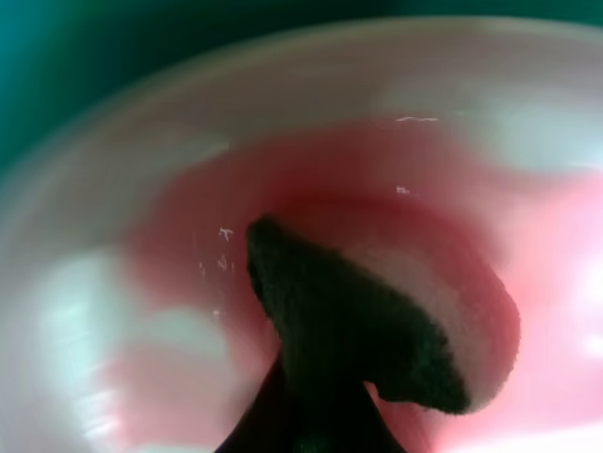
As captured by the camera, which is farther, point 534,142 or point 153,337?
point 153,337

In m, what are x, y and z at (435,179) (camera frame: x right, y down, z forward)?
(0.027, -0.009, 0.081)

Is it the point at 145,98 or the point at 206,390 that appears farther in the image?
the point at 206,390

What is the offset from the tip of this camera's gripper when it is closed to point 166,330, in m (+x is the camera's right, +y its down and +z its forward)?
(-0.034, -0.009, 0.003)

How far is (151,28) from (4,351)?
0.280 feet

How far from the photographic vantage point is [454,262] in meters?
0.085

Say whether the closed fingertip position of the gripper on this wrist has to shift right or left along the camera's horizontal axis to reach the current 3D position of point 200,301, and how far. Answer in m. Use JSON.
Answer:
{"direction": "left", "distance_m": 0.025}

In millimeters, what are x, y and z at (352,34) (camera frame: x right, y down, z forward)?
(9, -32, 69)

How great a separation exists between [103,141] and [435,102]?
0.206 feet

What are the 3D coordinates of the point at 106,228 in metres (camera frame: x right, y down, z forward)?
(-0.041, 0.000, 0.087)

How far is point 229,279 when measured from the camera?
91 mm

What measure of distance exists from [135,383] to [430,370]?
0.073 m

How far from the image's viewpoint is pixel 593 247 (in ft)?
0.274

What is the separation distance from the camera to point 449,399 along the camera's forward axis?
0.091 m

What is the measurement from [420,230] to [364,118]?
26 millimetres

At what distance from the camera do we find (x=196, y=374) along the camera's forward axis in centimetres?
10.2

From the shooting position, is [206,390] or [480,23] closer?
[480,23]

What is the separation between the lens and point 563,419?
0.102m

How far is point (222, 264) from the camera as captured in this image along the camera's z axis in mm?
90

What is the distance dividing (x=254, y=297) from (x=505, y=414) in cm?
7.2

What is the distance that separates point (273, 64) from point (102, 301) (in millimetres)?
66

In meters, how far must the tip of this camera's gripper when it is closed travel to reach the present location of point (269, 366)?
0.009

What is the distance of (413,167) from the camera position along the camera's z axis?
80 millimetres

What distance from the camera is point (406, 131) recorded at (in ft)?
0.252
